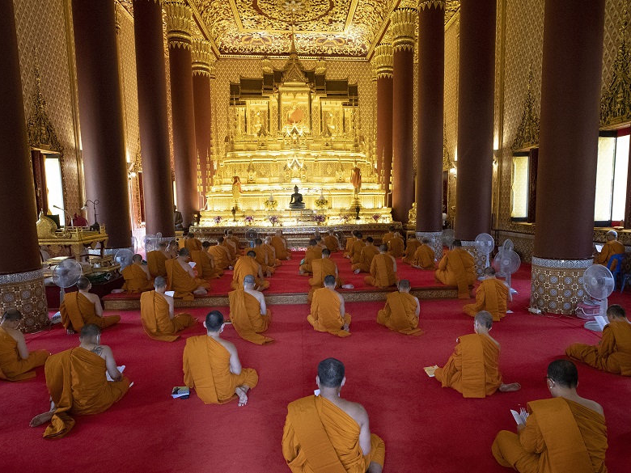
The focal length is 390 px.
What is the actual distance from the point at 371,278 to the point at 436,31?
25.3ft

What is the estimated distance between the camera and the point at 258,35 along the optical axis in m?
19.3

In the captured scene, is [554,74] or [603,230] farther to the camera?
[603,230]

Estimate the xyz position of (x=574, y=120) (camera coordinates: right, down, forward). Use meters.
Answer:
(4.04, -1.80, 6.19)

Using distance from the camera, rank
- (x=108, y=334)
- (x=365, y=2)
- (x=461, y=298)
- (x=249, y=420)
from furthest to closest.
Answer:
(x=365, y=2) → (x=461, y=298) → (x=108, y=334) → (x=249, y=420)

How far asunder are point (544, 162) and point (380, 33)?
13.6 meters

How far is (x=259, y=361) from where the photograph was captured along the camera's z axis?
4830 millimetres

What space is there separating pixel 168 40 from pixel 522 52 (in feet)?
40.8

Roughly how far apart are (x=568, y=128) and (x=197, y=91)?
15931 millimetres

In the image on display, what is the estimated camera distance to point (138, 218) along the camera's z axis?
16748 millimetres

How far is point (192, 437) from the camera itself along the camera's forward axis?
325cm

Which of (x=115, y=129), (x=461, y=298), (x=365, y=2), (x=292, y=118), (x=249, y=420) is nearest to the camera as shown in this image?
(x=249, y=420)

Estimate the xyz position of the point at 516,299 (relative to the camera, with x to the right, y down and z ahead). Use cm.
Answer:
(381, 120, 752)

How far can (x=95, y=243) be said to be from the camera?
8825 millimetres

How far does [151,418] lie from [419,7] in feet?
40.5

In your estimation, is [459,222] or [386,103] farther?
[386,103]

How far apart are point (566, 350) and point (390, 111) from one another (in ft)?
50.2

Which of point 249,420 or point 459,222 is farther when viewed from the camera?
point 459,222

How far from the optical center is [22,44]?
31.4ft

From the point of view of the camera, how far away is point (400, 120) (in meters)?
14.9

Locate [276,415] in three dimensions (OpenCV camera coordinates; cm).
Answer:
(-36, 165, 361)

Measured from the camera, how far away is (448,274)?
26.1ft

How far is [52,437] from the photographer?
3208 mm
